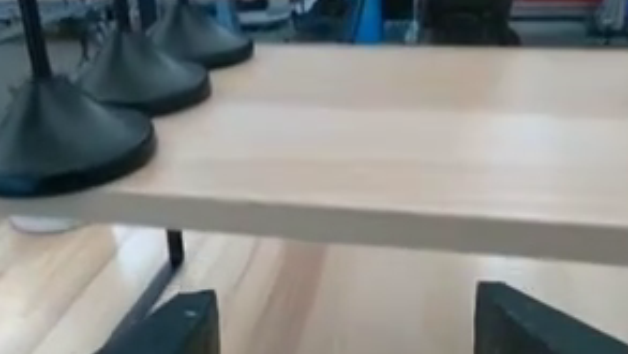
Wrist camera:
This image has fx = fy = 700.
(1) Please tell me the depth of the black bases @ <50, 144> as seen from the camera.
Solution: 21.5 cm
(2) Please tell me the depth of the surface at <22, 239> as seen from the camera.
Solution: 49.3 cm
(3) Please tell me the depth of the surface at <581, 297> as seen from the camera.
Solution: 41.0 cm
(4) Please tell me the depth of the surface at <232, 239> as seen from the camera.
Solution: 48.5 cm
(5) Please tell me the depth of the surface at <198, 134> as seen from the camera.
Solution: 25.6 cm
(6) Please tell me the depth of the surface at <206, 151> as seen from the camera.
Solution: 24.0 cm
